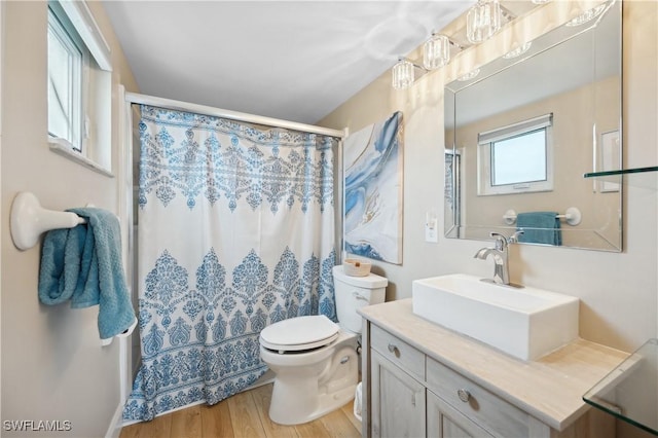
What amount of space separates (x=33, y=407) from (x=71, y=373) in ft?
0.85

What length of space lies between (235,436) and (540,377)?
4.99ft

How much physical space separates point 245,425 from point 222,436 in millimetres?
129

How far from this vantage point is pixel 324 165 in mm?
2160

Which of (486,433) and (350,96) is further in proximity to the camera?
(350,96)

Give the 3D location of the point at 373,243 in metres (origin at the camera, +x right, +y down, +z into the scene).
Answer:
(0.31, 0.17, 1.85)

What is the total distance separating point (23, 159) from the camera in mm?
656

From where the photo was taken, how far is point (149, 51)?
1557 millimetres

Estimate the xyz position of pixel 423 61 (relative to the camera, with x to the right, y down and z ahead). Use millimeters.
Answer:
(491, -824, 1378)

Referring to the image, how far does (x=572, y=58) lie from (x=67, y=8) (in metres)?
1.81

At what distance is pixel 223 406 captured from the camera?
1.68 m

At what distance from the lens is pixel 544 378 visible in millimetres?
683

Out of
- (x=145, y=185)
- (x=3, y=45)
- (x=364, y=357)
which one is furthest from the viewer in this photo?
(x=145, y=185)

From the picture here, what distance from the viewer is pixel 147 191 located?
61.4 inches

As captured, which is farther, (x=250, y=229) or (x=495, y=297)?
(x=250, y=229)

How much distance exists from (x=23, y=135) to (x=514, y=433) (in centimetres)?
141

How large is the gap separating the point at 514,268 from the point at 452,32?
1.16 metres

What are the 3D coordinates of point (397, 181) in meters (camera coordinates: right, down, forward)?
(0.43, -0.24, 1.67)

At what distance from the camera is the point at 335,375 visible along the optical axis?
1.72 metres

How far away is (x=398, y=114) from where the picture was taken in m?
1.64

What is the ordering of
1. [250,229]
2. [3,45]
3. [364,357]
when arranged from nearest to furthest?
[3,45] → [364,357] → [250,229]

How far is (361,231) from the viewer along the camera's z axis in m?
1.97
